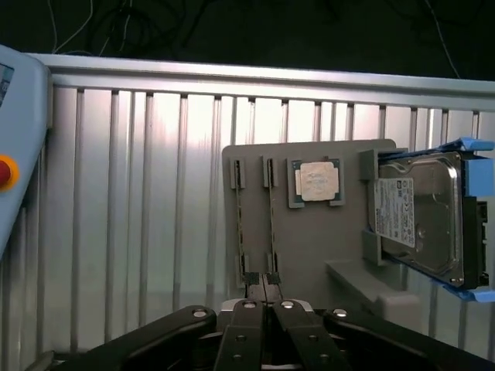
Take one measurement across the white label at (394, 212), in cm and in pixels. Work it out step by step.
Actual size ≈ 6.1 cm
Endpoints: (393, 179), (395, 240)
Size in pixels = √((395 − 393)² + (240 − 179)²) = 61 px
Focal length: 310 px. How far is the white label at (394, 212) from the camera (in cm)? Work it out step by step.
Distance = focal length × actual size / size in pixels = 310 × 6.1 / 61 = 31.0 cm
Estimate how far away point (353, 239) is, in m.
0.361
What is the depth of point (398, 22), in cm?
119.8
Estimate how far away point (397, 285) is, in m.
0.369
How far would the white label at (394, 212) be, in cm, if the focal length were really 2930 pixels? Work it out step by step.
Distance = focal length × actual size / size in pixels = 2930 × 6.1 / 61 = 293.0 cm
